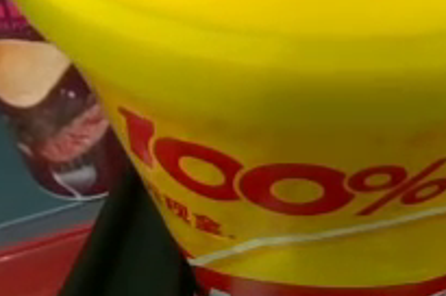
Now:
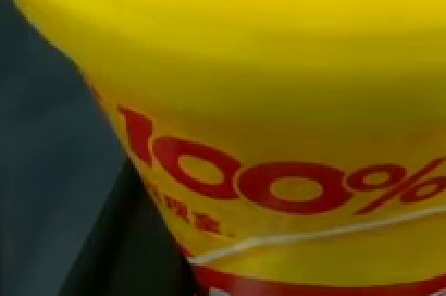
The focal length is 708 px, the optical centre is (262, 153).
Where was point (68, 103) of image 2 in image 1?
out of view
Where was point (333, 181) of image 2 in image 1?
on the gripper
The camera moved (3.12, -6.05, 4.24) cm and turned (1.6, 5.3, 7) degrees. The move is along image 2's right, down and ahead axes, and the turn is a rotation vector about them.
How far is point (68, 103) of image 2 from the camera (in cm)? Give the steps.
Same point in image 1: out of view, so can't triangulate
Depth by eye ≈ 38.6 cm
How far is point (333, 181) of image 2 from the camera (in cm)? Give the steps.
Same point in image 1: it moves with the camera, so can't triangulate
Depth by eye ≈ 5.8 cm
